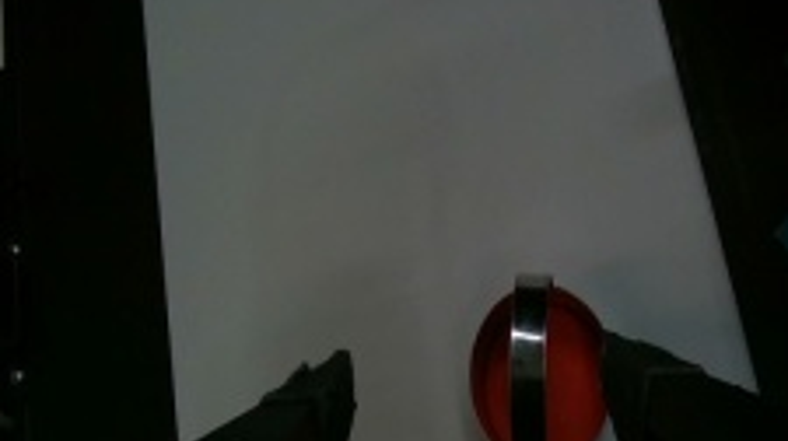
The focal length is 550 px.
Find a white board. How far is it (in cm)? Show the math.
Location: (386, 138)
Edge pixels: (169, 321), (708, 211)
Span in pixels = √((708 − 169)² + (321 − 211)²) = 550 px
Physical span ≈ 26.9 cm
Depth = focal length × physical span / span in pixels = 550 × 26.9 / 550 = 26.9 cm
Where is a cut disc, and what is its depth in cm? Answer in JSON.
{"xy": [579, 383], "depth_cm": 22.2}
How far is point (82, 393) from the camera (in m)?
0.30
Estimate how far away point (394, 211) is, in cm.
26.9
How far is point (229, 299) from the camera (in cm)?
28.5
